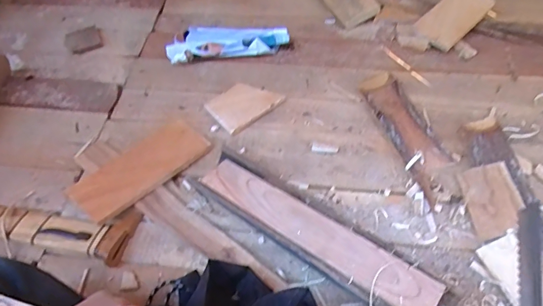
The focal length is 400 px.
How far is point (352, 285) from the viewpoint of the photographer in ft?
1.759

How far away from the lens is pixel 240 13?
998 mm

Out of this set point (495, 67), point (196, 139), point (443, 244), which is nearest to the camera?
point (443, 244)

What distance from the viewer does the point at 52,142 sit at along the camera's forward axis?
30.97 inches

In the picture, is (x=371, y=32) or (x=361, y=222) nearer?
(x=361, y=222)

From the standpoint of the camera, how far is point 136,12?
102.0 centimetres

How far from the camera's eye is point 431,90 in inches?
32.30

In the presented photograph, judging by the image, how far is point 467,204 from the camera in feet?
2.121

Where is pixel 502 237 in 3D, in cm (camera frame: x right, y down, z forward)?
(34.0, 12.5, 59.1)

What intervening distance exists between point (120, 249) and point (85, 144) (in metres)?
0.253

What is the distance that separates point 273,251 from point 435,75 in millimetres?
515

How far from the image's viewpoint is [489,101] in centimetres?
79.9

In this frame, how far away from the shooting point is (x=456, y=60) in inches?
34.21

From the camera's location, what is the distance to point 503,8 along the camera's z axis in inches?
37.96

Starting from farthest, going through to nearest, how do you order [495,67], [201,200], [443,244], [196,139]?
[495,67] > [196,139] > [201,200] > [443,244]

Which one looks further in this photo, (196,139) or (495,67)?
(495,67)

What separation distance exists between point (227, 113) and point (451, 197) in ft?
1.415

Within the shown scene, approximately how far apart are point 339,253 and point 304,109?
0.337 metres

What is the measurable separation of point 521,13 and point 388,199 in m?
0.626

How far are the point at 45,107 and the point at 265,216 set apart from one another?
0.571 m

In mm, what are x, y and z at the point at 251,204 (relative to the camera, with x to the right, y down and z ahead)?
(-32, 79, 620)

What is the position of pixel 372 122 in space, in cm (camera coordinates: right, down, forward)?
(19.6, -5.9, 77.8)

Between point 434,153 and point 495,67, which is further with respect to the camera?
point 495,67
